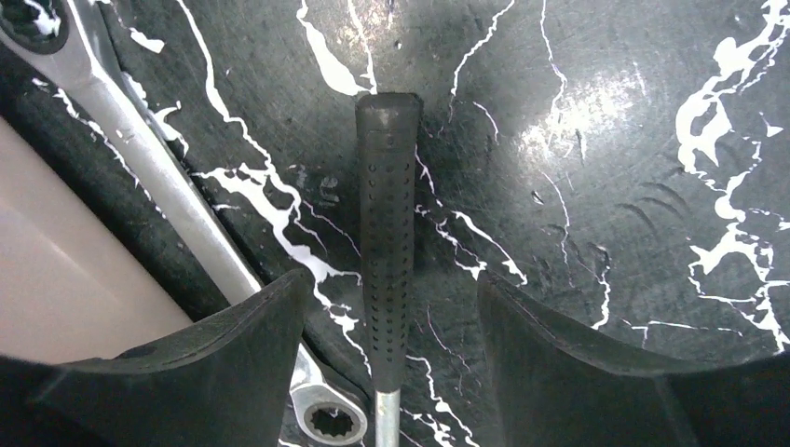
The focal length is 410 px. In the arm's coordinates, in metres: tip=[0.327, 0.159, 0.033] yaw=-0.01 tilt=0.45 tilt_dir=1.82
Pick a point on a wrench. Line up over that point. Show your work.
Wrench: pixel (70, 51)
Spot straight below the gripper: (392, 270)
Gap right in the image ≈ -0.106 m
Gap up in the image ≈ 0.078 m
Image right, in the arm's axes = (cos(yaw), sin(yaw)) = (cos(-0.01), sin(-0.01)) = (1.000, -0.010)
Image up, in the arm's axes = (-sin(yaw), cos(yaw)) = (0.010, 1.000)
Move = gap right * image right + gap up * image up = -0.106 * (1.000, -0.010) + 0.078 * (0.010, 1.000) = (-0.105, 0.079) m
Goal = tip + move = (0.327, 0.159) + (-0.105, 0.079) = (0.222, 0.238) m
Distance to move = sqrt((-0.105)^2 + 0.079^2) = 0.131 m
Lined up before the move (within 0.02 m)? 0.131 >= 0.02, so no
